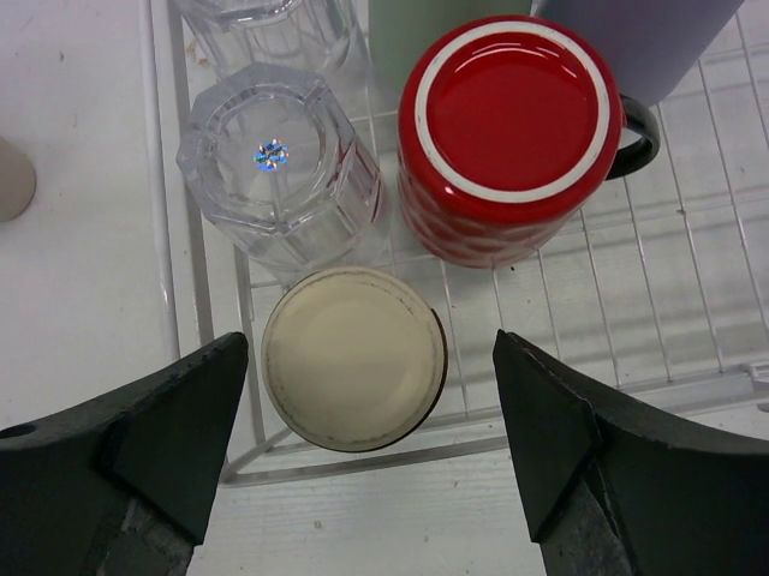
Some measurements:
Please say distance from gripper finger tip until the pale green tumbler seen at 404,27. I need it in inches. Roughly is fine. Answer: Estimated at 6in.
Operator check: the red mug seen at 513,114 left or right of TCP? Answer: Looks like right.
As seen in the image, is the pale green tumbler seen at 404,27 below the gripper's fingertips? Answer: No.
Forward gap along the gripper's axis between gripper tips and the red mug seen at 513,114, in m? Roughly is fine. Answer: That'd be 0.08m.
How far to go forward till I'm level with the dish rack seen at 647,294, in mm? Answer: The dish rack seen at 647,294: 106mm.
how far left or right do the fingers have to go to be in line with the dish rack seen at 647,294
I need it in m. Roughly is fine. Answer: 0.16m right, more or less.
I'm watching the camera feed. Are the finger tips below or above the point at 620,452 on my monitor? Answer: In the photo, the finger tips are above the point at 620,452.
